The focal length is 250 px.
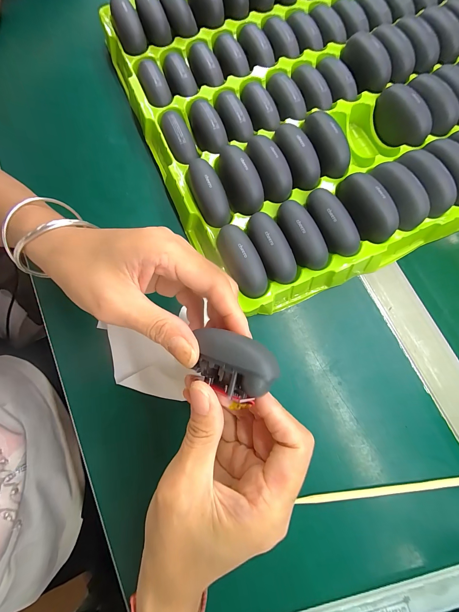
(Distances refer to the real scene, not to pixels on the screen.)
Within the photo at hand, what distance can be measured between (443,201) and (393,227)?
0.183 ft

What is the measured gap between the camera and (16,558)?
27.1 centimetres

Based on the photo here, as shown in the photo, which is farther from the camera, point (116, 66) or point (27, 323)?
point (27, 323)

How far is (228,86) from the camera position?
0.265 meters

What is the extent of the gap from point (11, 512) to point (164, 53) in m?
0.485

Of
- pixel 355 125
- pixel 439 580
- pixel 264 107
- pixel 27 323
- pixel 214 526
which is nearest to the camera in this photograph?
pixel 214 526

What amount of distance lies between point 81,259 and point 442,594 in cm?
34.3

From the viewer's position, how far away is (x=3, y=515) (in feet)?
0.730

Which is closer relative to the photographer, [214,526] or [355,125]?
[214,526]

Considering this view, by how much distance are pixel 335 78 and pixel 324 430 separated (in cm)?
35.5

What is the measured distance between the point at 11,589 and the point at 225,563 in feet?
1.107

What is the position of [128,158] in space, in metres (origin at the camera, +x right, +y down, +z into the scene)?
(-0.110, -0.161, 0.274)

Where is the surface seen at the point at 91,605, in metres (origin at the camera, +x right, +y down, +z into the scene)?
(-0.359, 0.782, 0.656)

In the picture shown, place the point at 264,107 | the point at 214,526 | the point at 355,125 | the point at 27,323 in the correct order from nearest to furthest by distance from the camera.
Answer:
the point at 214,526, the point at 264,107, the point at 355,125, the point at 27,323

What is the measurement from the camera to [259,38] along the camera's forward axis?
0.268 metres

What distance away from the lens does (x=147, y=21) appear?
10.51 inches

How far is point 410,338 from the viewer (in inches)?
9.21

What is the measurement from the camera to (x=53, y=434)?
0.330 metres

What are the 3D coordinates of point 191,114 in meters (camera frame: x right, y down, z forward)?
(-0.040, -0.201, 0.263)

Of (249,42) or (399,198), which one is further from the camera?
(249,42)

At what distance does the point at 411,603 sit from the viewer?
0.611ft

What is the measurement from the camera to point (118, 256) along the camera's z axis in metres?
0.144

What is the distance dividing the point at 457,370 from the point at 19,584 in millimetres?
513
